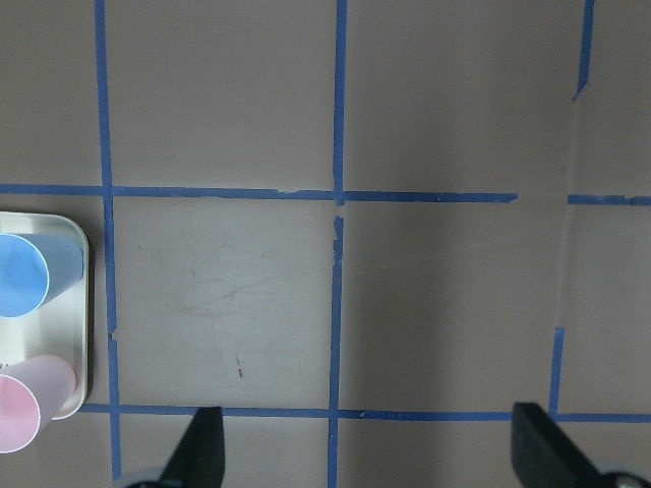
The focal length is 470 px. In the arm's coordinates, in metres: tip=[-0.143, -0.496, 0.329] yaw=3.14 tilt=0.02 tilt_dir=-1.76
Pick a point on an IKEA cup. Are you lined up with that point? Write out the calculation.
IKEA cup: pixel (31, 271)
Spot straight below the gripper: (341, 271)
Error right in the picture ≈ -0.314 m
Error up in the picture ≈ 0.009 m
Picture right, in the arm's axes = (cos(yaw), sin(yaw)) = (cos(3.14), sin(3.14)) = (-1.000, 0.002)
Picture up, in the arm's axes = (-sin(yaw), cos(yaw)) = (-0.002, -1.000)
Move = error right * picture right + error up * picture up = -0.314 * (-1.000, 0.002) + 0.009 * (-0.002, -1.000) = (0.314, -0.010) m
Goal = tip + move = (-0.143, -0.496) + (0.314, -0.010) = (0.171, -0.506) m
Distance to move = sqrt(0.314^2 + (-0.010)^2) = 0.314 m
Lined up (within 0.02 m)? 0.314 >= 0.02, so no
